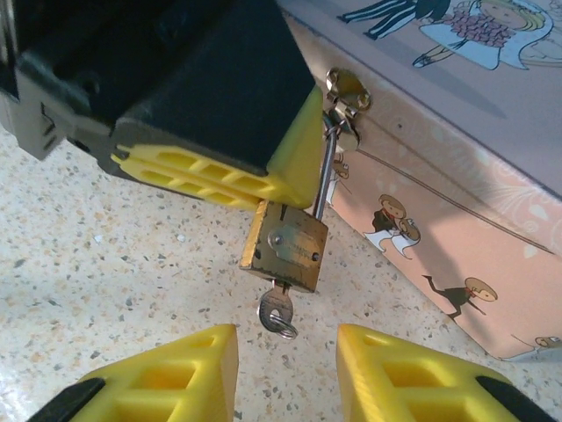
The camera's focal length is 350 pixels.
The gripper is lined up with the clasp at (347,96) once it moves 2 centimeters to the right and 5 centimeters up.
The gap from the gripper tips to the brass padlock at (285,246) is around 3 centimeters.
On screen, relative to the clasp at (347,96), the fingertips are lower.
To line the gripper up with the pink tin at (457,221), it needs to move 6 centimeters to the right.
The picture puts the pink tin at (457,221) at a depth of 13 centimeters.
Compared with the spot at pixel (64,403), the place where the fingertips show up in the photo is higher.
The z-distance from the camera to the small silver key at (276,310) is 12 centimeters.
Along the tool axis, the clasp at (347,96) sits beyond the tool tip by 8 centimeters.
